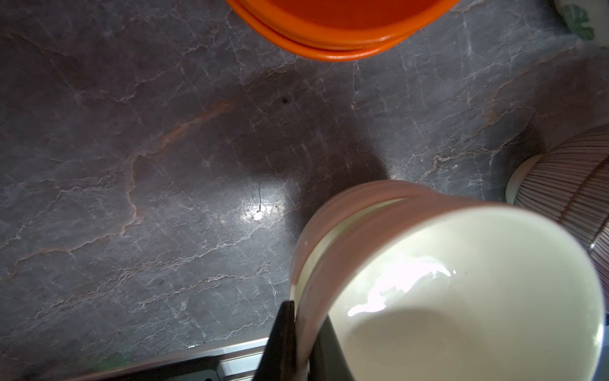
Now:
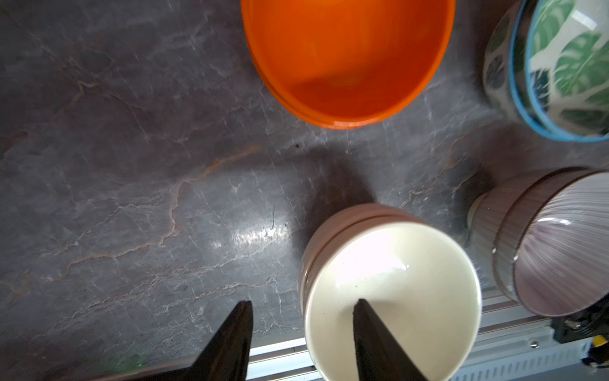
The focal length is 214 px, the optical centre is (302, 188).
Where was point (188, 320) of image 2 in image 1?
[170, 316]
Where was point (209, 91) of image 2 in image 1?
[153, 23]
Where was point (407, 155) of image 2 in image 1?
[434, 108]
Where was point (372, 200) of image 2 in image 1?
[386, 171]
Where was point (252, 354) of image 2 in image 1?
[247, 348]
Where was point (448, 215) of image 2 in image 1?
[481, 186]
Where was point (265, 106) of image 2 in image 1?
[235, 44]
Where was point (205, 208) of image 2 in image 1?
[171, 189]
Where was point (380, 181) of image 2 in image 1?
[397, 145]
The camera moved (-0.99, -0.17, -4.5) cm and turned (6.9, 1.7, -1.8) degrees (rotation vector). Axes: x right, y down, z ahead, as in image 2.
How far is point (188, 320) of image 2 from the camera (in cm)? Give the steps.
Match in image 1: (170, 316)
Lens distortion: small, but non-square pixels can throw off triangulation
Depth by eye ≈ 21.4 cm
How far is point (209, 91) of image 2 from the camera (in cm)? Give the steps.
Match in image 1: (153, 23)
Lens distortion: small, but non-square pixels can throw off triangulation
Depth by eye ≈ 17.2 cm
